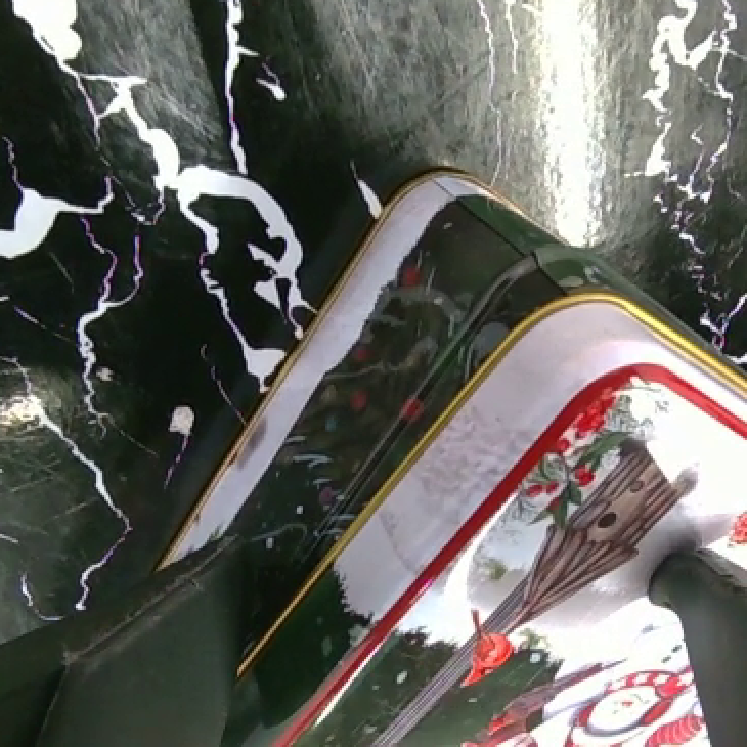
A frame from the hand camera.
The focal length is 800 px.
what sideways move puts the gripper in line with the snowman tin at [502, 735]? Answer in mm. Just the number. Count right as positive.
7
What's the range from the camera to the snowman tin at [502, 735]? Answer in mm. Just the number.
163
